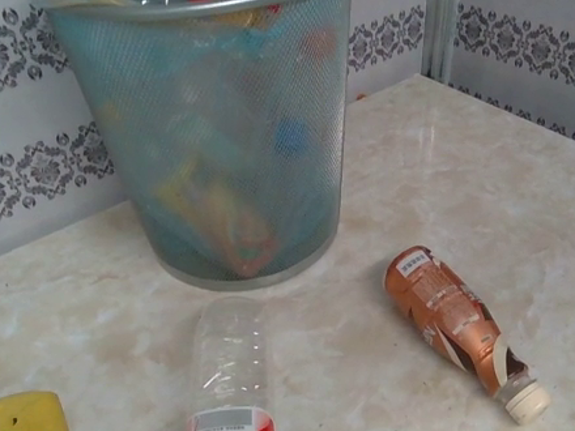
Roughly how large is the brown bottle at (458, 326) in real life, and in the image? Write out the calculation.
Real size ≈ 16.5 cm
Edges: (395, 257), (539, 414)
Size in pixels = √((539 - 395)² + (414 - 257)²) = 213 px
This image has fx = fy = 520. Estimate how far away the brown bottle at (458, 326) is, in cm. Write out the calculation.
Distance from the camera = focal length × real size / size in pixels = 520 × 16.5 / 213 = 40.3 cm
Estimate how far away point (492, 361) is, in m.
0.39
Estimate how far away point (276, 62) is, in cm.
35.0
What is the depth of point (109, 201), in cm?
63.7
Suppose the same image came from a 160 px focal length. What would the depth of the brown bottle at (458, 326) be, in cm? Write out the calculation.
Distance from the camera = focal length × real size / size in pixels = 160 × 16.5 / 213 = 12.4 cm
